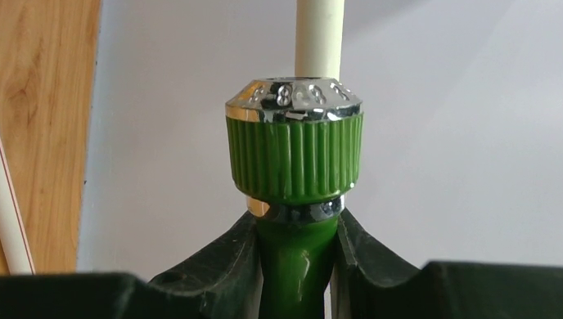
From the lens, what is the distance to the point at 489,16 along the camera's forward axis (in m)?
0.687

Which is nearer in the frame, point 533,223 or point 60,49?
point 60,49

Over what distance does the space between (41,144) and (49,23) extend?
179 millimetres

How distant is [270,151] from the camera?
9.5 cm

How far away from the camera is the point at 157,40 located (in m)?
0.688

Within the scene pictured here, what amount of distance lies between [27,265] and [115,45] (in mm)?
419

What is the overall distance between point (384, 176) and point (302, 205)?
22.90 inches

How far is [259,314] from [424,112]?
0.638m

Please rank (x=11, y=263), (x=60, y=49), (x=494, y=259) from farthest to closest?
1. (x=494, y=259)
2. (x=60, y=49)
3. (x=11, y=263)

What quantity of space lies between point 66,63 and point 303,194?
2.005 feet

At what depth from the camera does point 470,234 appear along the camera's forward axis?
633 mm

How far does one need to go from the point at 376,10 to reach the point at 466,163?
0.348m

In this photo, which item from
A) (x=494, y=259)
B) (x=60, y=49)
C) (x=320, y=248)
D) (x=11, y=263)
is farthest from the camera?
(x=494, y=259)

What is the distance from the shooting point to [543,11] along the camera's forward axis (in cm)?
68.6

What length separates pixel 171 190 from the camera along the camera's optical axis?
651 mm

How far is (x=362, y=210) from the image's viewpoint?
0.644 meters

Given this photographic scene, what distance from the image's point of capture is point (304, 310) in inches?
4.08

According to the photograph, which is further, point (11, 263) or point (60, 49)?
point (60, 49)

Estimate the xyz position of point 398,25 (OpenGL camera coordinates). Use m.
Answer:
(0.230, 0.263, -0.687)

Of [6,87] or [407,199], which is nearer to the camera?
[6,87]

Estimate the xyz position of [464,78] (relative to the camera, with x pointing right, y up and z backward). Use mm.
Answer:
(357, 157, -671)

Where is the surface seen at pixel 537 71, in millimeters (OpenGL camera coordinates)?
(504, 173, -669)

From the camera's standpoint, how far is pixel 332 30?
0.183 metres
